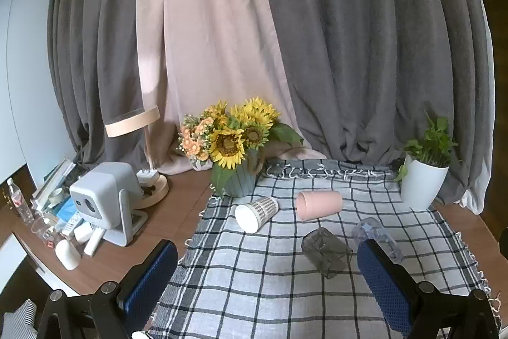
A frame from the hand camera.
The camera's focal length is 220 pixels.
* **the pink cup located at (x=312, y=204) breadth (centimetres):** 6.5
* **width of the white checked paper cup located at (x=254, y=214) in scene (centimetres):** 6.0
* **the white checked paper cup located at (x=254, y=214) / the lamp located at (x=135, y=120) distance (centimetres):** 39.8
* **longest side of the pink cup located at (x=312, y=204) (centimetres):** 12.1
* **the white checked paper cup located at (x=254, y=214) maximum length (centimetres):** 10.9
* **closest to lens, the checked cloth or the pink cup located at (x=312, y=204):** checked cloth
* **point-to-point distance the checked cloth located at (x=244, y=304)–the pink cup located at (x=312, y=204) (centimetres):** 27.5
